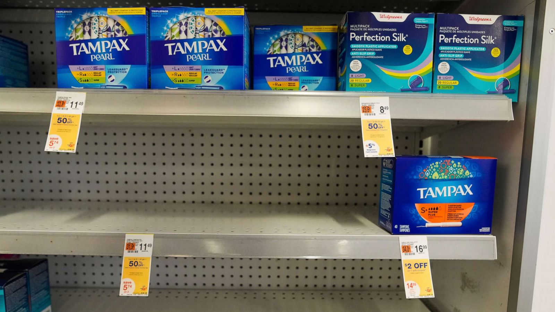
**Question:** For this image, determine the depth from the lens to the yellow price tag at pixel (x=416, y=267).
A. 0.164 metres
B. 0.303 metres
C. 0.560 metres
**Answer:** C. 0.560 metres

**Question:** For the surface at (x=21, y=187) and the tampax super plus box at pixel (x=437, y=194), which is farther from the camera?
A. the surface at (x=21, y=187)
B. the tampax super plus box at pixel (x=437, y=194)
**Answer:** A. the surface at (x=21, y=187)

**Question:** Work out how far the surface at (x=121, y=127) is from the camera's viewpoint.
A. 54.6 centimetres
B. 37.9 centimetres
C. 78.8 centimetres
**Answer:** C. 78.8 centimetres

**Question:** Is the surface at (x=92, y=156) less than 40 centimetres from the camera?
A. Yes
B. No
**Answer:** B. No

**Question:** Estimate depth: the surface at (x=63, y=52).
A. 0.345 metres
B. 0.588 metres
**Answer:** B. 0.588 metres

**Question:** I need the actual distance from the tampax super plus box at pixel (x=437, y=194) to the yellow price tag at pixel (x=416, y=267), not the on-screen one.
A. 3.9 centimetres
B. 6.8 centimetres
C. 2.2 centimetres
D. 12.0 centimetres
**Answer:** D. 12.0 centimetres

